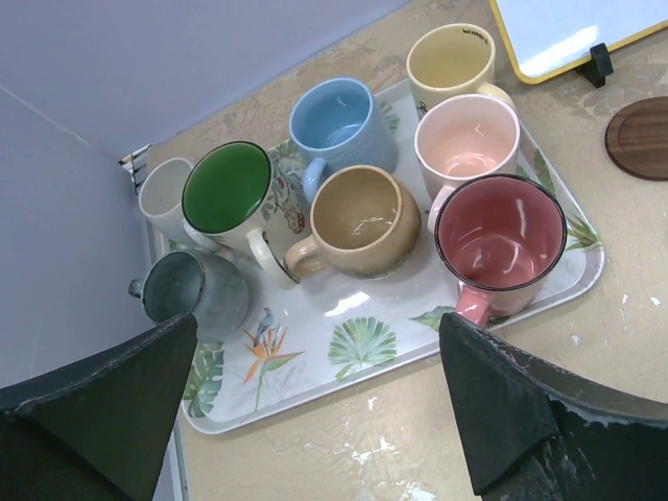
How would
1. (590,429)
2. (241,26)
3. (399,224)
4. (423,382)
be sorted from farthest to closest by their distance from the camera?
(241,26)
(423,382)
(399,224)
(590,429)

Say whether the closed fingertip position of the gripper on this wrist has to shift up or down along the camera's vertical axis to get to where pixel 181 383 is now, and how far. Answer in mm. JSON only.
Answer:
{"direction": "down", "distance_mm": 18}

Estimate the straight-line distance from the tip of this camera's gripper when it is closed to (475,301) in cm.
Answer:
16.8

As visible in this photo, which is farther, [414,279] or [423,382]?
[414,279]

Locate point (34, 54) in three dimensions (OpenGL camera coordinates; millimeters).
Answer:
(-370, 242, -489)

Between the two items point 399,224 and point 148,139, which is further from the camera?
point 148,139

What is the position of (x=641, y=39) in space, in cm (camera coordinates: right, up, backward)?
(31.6, 22.5, -42.0)

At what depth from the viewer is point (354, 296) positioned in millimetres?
426

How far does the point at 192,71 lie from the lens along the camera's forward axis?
0.569 metres

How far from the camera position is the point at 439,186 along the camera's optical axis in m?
0.357

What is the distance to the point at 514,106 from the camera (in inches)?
14.09

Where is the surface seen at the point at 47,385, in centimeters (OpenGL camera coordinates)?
(-6.0, -2.7, -8.2)

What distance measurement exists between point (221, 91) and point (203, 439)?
1.569 ft

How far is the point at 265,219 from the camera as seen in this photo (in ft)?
1.237

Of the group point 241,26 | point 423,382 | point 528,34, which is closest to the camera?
point 423,382

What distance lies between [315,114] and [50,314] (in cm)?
35.1

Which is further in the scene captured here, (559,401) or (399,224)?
(399,224)

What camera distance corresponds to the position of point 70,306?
447 millimetres

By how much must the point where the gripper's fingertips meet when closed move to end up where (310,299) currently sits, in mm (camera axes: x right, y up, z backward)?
(-23, -24, -294)

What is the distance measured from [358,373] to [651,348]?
0.823 feet

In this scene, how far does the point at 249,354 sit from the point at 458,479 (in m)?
0.240

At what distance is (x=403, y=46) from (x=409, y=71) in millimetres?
178

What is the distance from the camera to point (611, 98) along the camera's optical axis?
0.411m

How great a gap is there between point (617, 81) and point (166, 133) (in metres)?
0.606

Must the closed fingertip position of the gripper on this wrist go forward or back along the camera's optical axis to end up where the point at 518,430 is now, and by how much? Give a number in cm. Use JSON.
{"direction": "back", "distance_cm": 6.3}

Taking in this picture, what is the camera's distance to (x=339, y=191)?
1.271ft

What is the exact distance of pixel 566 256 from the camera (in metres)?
0.372
